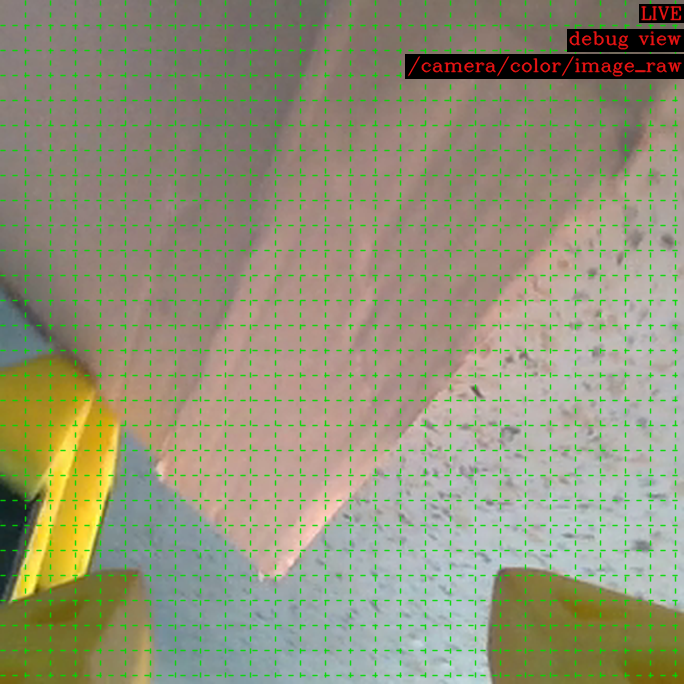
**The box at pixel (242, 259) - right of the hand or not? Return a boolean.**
false

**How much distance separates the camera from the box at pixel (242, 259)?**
14.9 cm

